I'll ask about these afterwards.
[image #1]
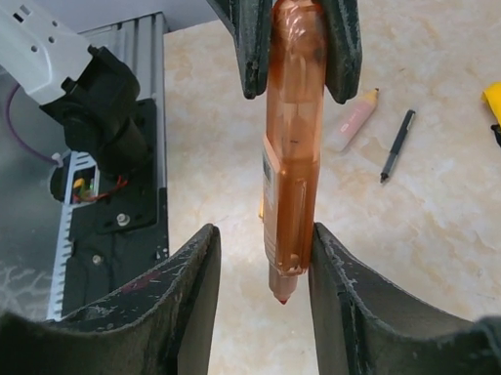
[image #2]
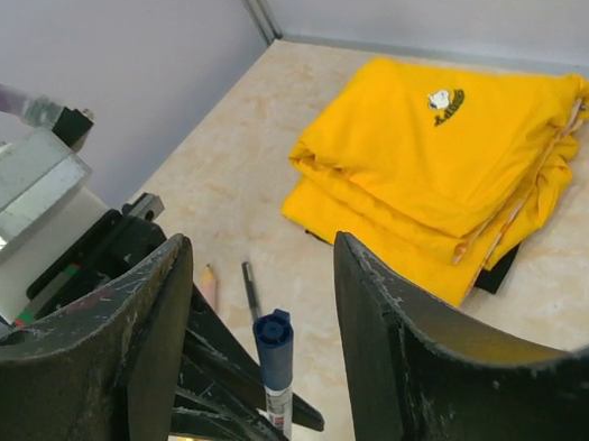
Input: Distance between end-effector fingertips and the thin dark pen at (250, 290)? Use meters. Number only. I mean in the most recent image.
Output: 0.446
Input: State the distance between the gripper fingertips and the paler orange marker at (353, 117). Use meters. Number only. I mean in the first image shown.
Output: 0.365
